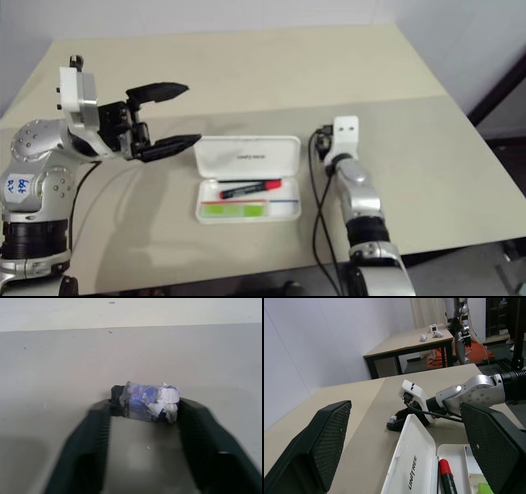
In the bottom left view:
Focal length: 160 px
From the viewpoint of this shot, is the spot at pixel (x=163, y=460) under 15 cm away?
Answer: yes
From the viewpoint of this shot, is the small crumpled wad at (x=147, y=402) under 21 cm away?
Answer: yes
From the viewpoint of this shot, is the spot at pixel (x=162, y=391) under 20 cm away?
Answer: yes
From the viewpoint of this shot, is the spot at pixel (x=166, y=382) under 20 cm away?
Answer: yes
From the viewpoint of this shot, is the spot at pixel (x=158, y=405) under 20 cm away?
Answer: yes
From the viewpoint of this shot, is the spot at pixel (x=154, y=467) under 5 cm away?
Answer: no
